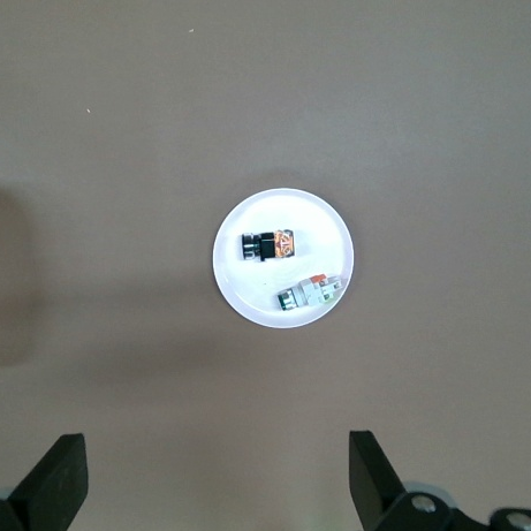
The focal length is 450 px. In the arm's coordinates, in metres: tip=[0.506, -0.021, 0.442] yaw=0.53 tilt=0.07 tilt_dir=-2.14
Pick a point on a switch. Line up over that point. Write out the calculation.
Switch: pixel (267, 245)
Going straight down, the gripper lands at: (254, 274)
Gap right in the picture ~ 0.018 m
Gap up in the picture ~ 0.040 m
Picture right, in the arm's axes = (cos(yaw), sin(yaw)) = (cos(0.53), sin(0.53)) = (0.863, 0.506)
Picture up, in the arm's axes = (-sin(yaw), cos(yaw)) = (-0.506, 0.863)
Move = gap right * picture right + gap up * picture up = 0.018 * (0.863, 0.506) + 0.040 * (-0.506, 0.863) = (-0.005, 0.044) m
Target = tip + move = (0.506, -0.021) + (-0.005, 0.044) = (0.501, 0.023) m
Length of the move = sqrt((-0.005)**2 + 0.044**2) = 0.044 m
Lined up already (within 0.02 m)? 0.044 >= 0.02, so no
